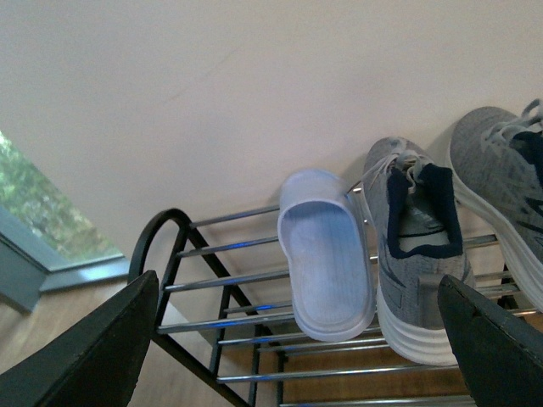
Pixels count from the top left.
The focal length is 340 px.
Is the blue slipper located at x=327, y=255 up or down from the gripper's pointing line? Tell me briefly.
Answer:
It's down.
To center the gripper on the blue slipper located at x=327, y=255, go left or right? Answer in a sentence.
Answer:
The lateral correction needed for the blue slipper located at x=327, y=255 is to the right.
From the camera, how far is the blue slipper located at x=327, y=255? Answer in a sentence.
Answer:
The camera is separated from the blue slipper located at x=327, y=255 by 381 mm.
